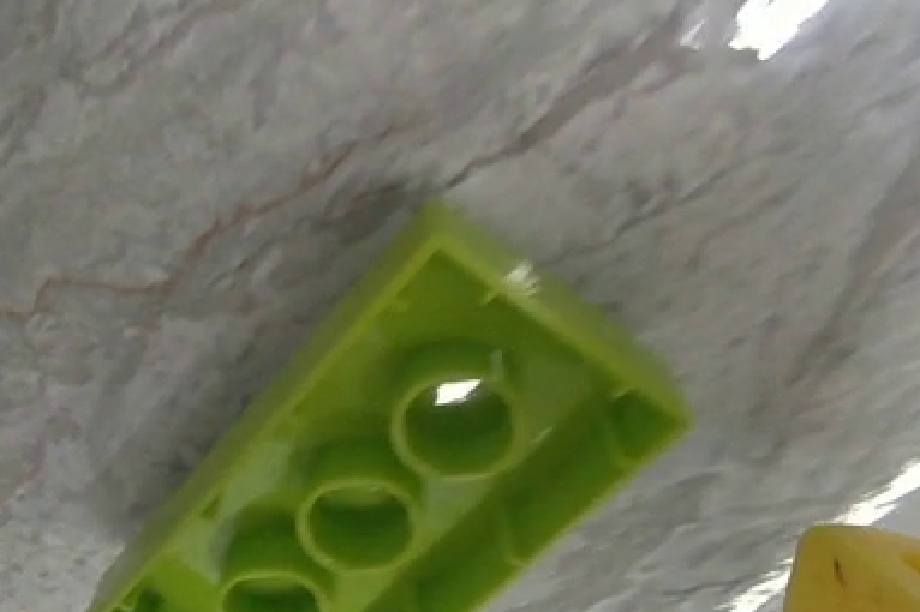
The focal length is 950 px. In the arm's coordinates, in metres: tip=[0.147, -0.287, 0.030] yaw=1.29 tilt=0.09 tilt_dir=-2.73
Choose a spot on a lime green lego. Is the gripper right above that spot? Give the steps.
Lime green lego: at (462, 411)
Going straight down, the gripper lands at: (381, 538)
Offset right in the image ≈ 0.008 m
Offset up in the image ≈ 0.014 m
Image right, in the arm's axes = (cos(yaw), sin(yaw)) = (cos(1.29), sin(1.29)) = (0.277, 0.961)
Image up, in the arm's axes = (-sin(yaw), cos(yaw)) = (-0.961, 0.277)
Move = offset right · image right + offset up · image up = 0.008 · (0.277, 0.961) + 0.014 · (-0.961, 0.277) = (-0.011, 0.012) m
New position = tip + move = (0.147, -0.287) + (-0.011, 0.012) = (0.136, -0.275) m
Length of the move = √((-0.011)² + 0.012²) = 0.016 m
Lined up (within 0.02 m)? 0.016 < 0.02, so yes
